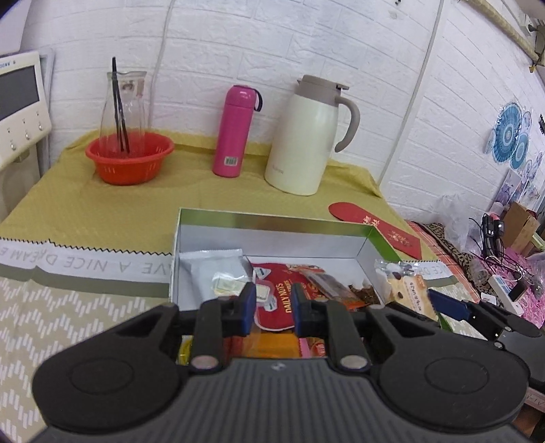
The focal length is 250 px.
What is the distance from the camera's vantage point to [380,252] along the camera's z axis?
0.35 m

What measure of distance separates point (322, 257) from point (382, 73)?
0.52 metres

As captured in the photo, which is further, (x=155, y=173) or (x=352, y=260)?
(x=155, y=173)

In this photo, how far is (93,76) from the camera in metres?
0.38

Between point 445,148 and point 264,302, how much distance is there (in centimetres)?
84.7

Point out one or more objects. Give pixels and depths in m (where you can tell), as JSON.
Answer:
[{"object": "worktop", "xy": [102, 204], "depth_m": 0.337}, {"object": "red basket", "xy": [129, 156]}]

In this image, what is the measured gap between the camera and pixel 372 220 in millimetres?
548

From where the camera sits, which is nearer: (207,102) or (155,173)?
(155,173)

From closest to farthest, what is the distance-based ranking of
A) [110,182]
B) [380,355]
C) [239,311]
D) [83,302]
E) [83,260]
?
[380,355] → [239,311] → [83,302] → [83,260] → [110,182]

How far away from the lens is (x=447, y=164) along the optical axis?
0.77 metres

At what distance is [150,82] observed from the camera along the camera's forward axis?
438 millimetres

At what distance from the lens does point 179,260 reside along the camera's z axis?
0.922 ft

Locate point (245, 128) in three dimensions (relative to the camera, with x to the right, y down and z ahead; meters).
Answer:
(-0.074, -0.204, 0.496)

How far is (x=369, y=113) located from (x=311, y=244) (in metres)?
0.46

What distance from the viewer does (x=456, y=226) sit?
77.9cm

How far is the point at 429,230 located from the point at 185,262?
0.85 metres

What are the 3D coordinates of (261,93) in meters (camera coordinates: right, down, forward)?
(-0.046, -0.304, 0.523)

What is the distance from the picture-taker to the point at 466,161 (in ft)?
2.59
